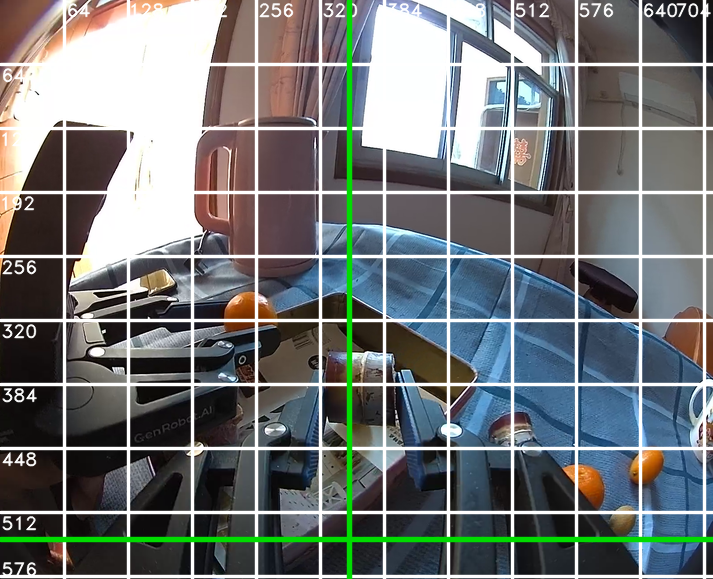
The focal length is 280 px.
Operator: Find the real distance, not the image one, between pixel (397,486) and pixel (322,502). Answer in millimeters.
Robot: ~45 millimeters
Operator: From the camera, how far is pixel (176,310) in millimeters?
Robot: ~138 millimeters
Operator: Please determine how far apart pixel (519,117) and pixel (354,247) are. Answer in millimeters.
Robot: ~1921 millimeters
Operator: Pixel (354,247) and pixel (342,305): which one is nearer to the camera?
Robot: Pixel (342,305)
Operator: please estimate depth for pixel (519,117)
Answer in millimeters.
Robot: ~1341 millimeters
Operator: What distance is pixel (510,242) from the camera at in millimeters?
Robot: ~1681 millimeters
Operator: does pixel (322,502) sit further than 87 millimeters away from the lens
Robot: Yep
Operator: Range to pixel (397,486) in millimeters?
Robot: ~135 millimeters
